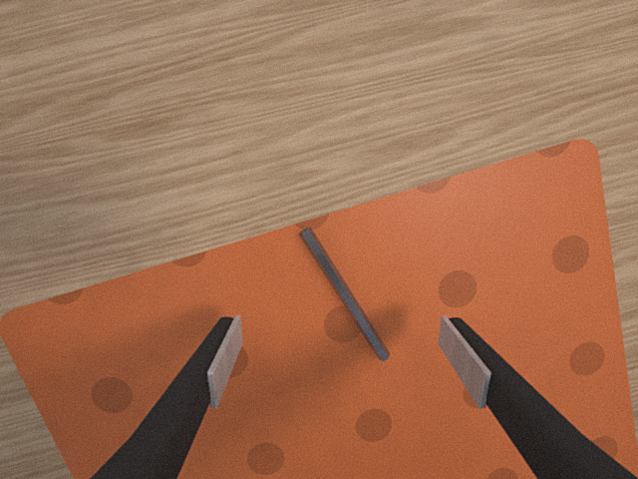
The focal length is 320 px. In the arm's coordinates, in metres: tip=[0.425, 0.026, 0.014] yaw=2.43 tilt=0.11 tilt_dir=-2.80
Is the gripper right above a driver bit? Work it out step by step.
Driver bit: pixel (344, 293)
Where the gripper would land: (334, 307)
Offset right in the image ~ 0.004 m
Offset up in the image ~ 0.009 m
Image right, in the arm's axes = (cos(yaw), sin(yaw)) = (cos(2.43), sin(2.43)) = (-0.757, 0.653)
Image up, in the arm's axes = (-sin(yaw), cos(yaw)) = (-0.653, -0.757)
Move = offset right * image right + offset up * image up = 0.004 * (-0.757, 0.653) + 0.009 * (-0.653, -0.757) = (-0.009, -0.004) m
Goal = tip + move = (0.425, 0.026) + (-0.009, -0.004) = (0.416, 0.022) m
Length of the move = sqrt((-0.009)**2 + (-0.004)**2) = 0.010 m
Lined up (within 0.02 m)? 0.010 < 0.02, so yes
